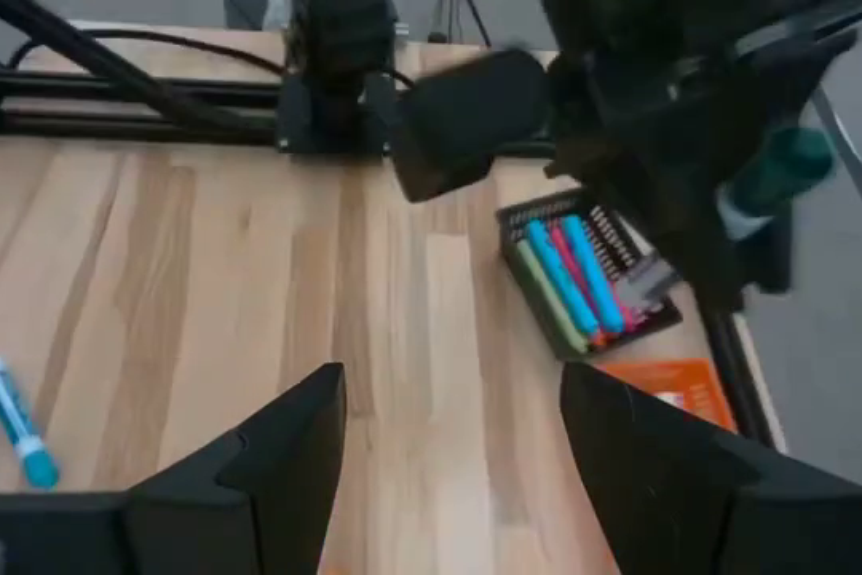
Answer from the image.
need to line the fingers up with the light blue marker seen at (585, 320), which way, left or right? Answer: Right, as far as I can tell.
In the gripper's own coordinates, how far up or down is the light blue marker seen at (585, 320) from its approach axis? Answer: You'd move 132mm down.
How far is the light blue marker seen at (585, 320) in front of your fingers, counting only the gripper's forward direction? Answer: 327mm from the fingertips.
